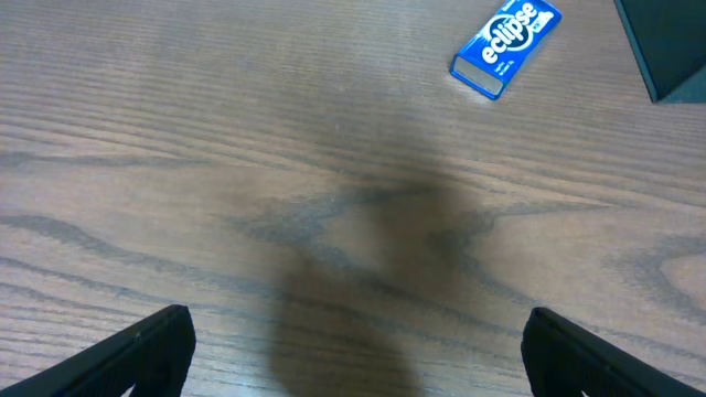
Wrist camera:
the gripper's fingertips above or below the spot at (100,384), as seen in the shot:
above
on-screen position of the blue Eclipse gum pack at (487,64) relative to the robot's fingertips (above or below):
above
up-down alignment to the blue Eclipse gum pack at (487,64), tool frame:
up 2 in
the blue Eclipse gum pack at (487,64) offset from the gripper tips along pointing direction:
7 in
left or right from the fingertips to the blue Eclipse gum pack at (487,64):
right
